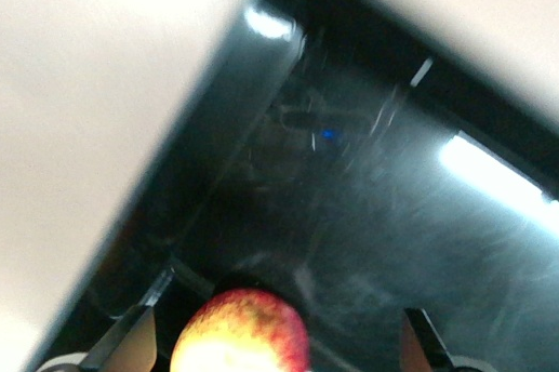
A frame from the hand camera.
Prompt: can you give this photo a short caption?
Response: an apple between the gripper's fingers

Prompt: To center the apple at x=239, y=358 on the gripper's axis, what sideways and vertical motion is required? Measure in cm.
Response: Lining up the fingers on the apple at x=239, y=358 means moving them 1.4 centimetres left and 0.7 centimetres down.

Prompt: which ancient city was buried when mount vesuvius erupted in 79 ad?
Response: pompeii was buried under ash, along with nearby towns like herculaneum.

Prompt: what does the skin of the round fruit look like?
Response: it's mottled red and yellow, with a bright pale patch near the bottom.

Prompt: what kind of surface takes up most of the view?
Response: a shiny black surface

